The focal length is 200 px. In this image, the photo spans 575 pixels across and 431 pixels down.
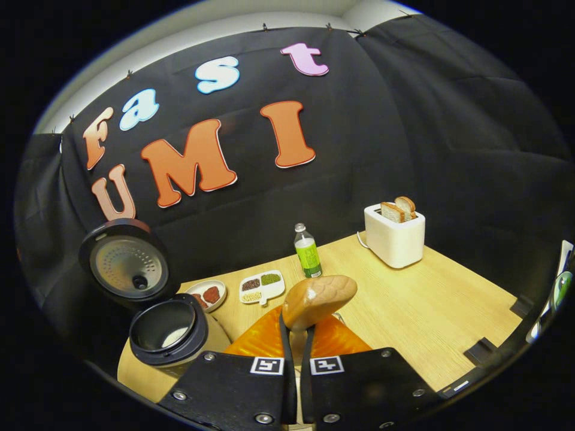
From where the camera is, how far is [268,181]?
0.76 meters

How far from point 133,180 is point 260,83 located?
0.74 meters

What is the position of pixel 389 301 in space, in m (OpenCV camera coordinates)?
(0.259, 0.250, 0.392)

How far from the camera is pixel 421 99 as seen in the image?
0.55 meters

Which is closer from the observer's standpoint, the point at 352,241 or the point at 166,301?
the point at 166,301

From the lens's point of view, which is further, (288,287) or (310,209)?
(310,209)

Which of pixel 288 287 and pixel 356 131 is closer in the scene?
pixel 288 287

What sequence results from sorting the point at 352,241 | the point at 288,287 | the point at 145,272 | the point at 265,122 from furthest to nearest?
1. the point at 352,241
2. the point at 265,122
3. the point at 288,287
4. the point at 145,272

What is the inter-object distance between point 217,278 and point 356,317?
63.2 centimetres

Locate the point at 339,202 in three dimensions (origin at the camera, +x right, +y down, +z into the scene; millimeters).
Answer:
(229, -65, 822)

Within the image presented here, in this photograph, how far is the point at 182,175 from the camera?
0.68 m

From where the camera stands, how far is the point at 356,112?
70.7cm

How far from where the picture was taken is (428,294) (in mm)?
351

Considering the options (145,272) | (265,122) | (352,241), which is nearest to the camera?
(145,272)

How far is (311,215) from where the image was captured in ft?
2.70

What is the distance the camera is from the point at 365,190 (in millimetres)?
820

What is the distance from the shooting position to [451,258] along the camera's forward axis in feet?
2.24

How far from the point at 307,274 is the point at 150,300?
48.3 cm

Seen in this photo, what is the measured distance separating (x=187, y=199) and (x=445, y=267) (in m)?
0.99

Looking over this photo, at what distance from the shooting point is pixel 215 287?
0.67 meters

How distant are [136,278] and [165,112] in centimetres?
73.4

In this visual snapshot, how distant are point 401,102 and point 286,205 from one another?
0.84 metres

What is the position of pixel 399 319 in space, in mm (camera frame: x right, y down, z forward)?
(258, 272, 323)
